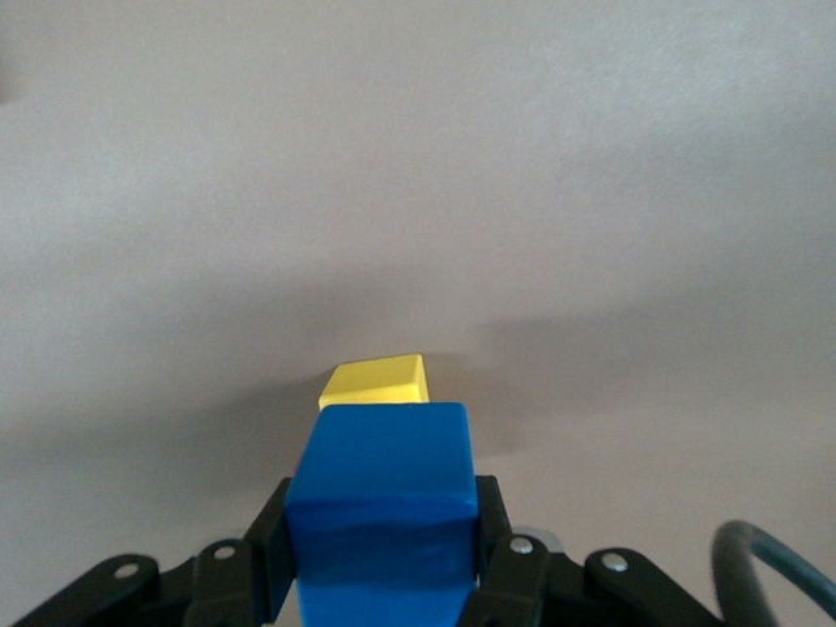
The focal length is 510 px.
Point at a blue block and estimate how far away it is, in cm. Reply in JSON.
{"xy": [382, 508], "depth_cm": 13.1}
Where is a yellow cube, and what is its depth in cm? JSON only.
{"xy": [389, 379], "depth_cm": 25.4}
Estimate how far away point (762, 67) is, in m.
0.247
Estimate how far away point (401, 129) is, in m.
0.259
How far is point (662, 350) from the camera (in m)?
0.282
